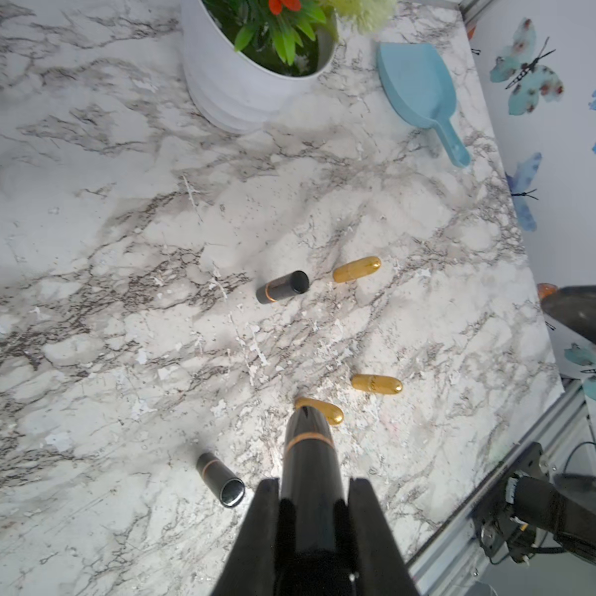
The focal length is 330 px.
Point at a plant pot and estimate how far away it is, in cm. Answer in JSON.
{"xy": [240, 94], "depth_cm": 28.0}
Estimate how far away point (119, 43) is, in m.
0.312
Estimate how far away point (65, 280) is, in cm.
27.2
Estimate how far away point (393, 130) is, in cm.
48.5
